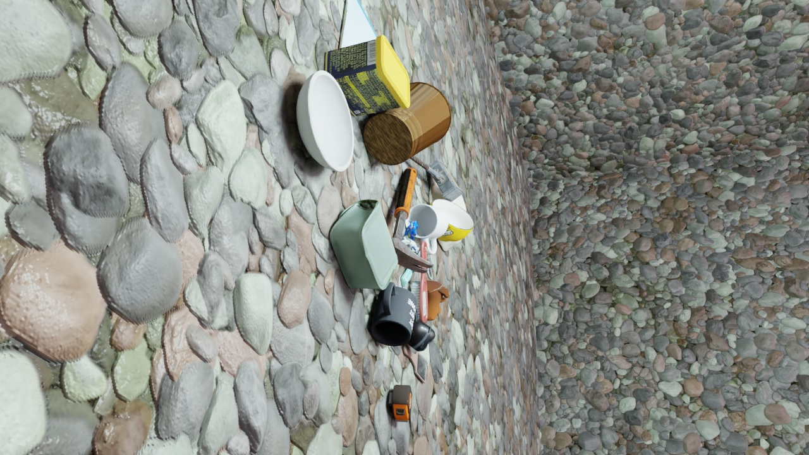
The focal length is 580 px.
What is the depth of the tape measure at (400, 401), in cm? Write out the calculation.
Edges: (400, 384), (398, 421)
True size across the view ≈ 6.6 cm
Size in the image = √((400 − 398)² + (421 − 384)²) = 37 px
Distance = focal length × true size ÷ size in the image = 580 × 6.6 ÷ 37 = 103.5 cm
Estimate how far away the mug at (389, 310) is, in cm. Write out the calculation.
Edges: (399, 287), (386, 345)
True size across the view ≈ 10.3 cm
Size in the image = √((399 − 386)² + (345 − 287)²) = 59 px
Distance = focal length × true size ÷ size in the image = 580 × 10.3 ÷ 59 = 101.3 cm
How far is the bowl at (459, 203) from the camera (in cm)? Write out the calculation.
Edges: (434, 181), (445, 252)
True size across the view ≈ 19.0 cm
Size in the image = √((445 − 434)² + (252 − 181)²) = 72 px
Distance = focal length × true size ÷ size in the image = 580 × 19.0 ÷ 72 = 153.1 cm
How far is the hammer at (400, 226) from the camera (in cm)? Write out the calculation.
Edges: (406, 168), (424, 273)
True size across the view ≈ 21.4 cm
Size in the image = √((424 − 406)² + (273 − 168)²) = 107 px
Distance = focal length × true size ÷ size in the image = 580 × 21.4 ÷ 107 = 116.0 cm
